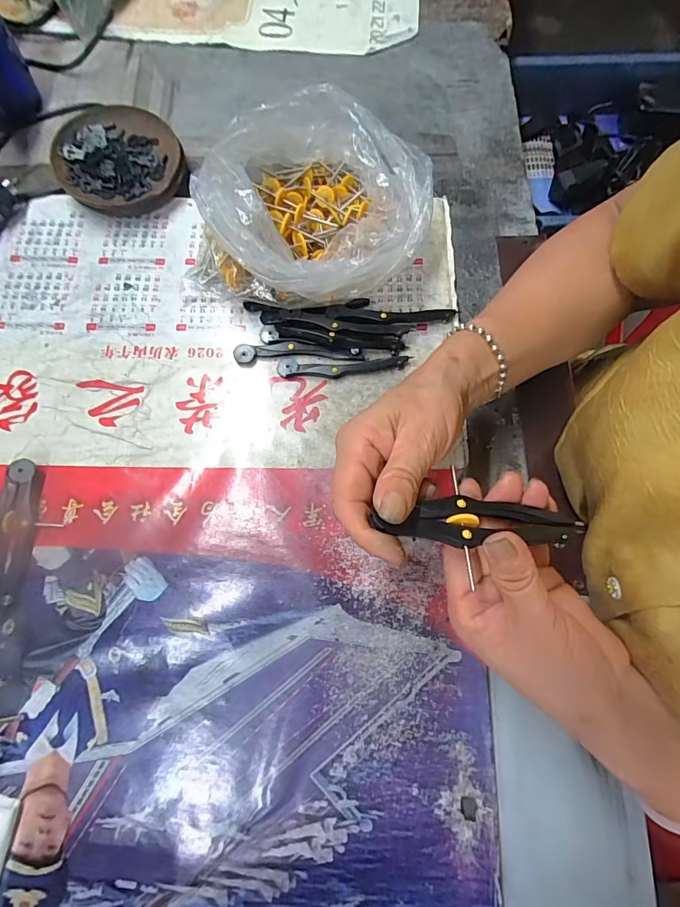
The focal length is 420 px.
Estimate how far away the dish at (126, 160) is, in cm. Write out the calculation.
Opposite edges: (50, 160), (185, 160)
Real span ≈ 13.5 cm
Span in pixels = 185 − 50 = 135 px
Depth = focal length × real span / span in pixels = 420 × 13.5 / 135 = 42.0 cm
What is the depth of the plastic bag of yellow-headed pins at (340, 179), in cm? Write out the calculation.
Opposite edges: (190, 190), (433, 190)
Real span ≈ 21.0 cm
Span in pixels = 433 − 190 = 243 px
Depth = focal length × real span / span in pixels = 420 × 21.0 / 243 = 36.3 cm
